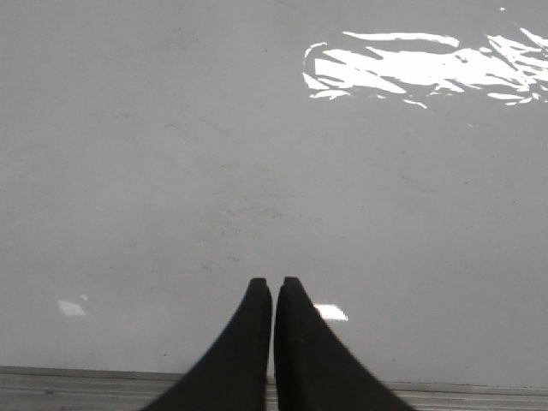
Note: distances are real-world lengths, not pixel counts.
distance from pixel (108, 158) to pixel (433, 24) is roughly 16.6 centimetres
distance from pixel (531, 162) to pixel (74, 126) is roughly 20.9 centimetres
The distance between the camera and pixel (531, 162) comes out to 18.9 centimetres.
Measured from the camera, pixel (201, 198) is 19.4 centimetres away.
The distance between the lens and pixel (52, 302) is 18.8 centimetres.
As far as I can tell, pixel (74, 126) is 20.2 centimetres from the camera.
Pixel (193, 20) is at a depth of 20.7 centimetres.
The distance between the lens and pixel (108, 158) is 19.9 centimetres.
